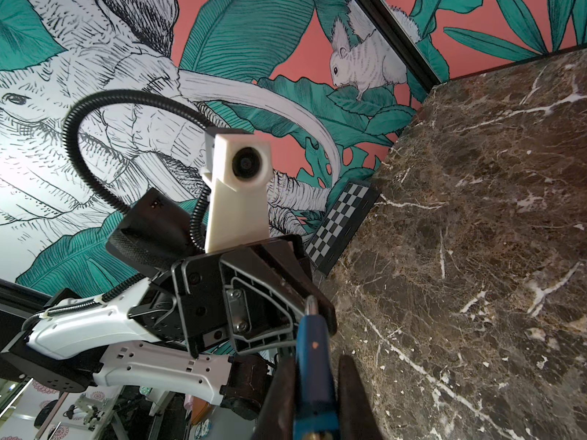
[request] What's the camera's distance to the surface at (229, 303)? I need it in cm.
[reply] Around 16.1 cm
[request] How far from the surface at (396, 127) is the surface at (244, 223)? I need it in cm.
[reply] Around 67.1 cm
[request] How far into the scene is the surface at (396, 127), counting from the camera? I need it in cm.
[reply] Around 70.6 cm
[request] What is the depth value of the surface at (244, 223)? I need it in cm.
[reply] Around 18.8 cm
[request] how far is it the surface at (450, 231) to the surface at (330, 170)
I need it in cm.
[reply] Around 38.6 cm
